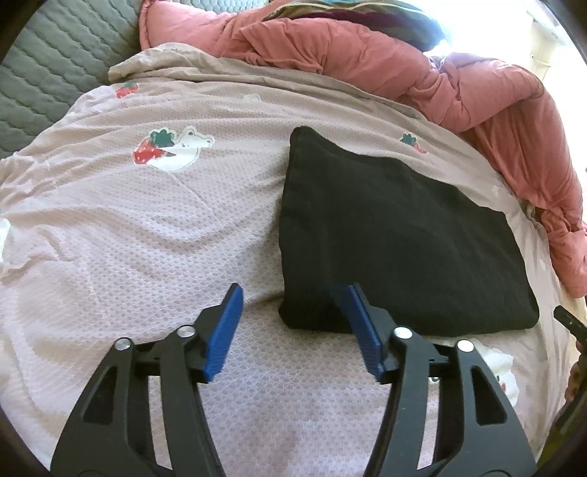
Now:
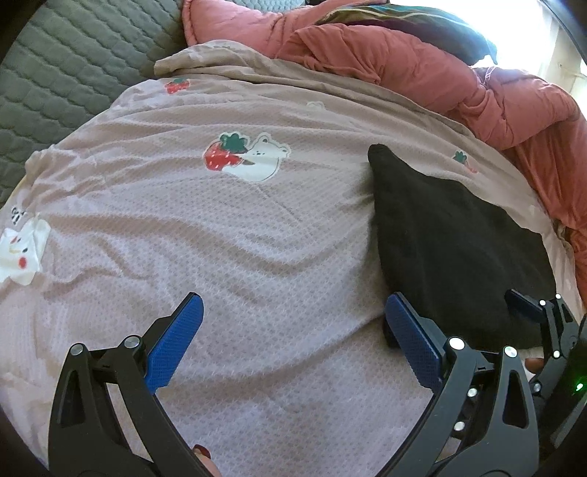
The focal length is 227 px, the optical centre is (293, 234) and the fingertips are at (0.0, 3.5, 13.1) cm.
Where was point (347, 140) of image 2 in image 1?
[272, 126]
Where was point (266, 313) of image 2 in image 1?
[160, 287]
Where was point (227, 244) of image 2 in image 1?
[135, 226]
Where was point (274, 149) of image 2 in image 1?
[199, 140]
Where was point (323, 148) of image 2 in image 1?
[248, 136]
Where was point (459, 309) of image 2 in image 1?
[385, 292]
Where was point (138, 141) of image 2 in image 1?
[83, 143]
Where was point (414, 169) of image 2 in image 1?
[342, 148]
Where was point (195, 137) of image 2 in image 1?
[129, 136]
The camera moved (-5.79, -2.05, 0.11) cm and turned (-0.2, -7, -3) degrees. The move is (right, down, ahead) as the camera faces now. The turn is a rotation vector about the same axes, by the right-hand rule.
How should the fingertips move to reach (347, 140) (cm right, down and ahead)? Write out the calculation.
Match in image 1: (272, 126)
Lens distortion: too large to triangulate
Depth by eye ≈ 27.9 cm
Right of the camera ≈ 7.2 cm
Down from the camera ≈ -12.5 cm
From the fingertips = (right, down, depth) - fingertips = (7.2, -12.5, 27.9) - (0.0, 3.5, 13.1) = (7.2, -16.0, 14.8) cm
If I closed now, would that point be between the fingertips? no
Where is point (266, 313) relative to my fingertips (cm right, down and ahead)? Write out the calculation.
Match in image 1: (160, 287)
Lens distortion: too large to triangulate
Depth by eye ≈ 14.0 cm
Right of the camera ≈ -1.8 cm
Down from the camera ≈ 5.1 cm
From the fingertips = (right, down, depth) - fingertips = (-1.8, 5.1, 14.0) - (0.0, 3.5, 13.1) = (-1.8, 1.6, 0.9) cm
If I closed now, would that point be between the fingertips? no
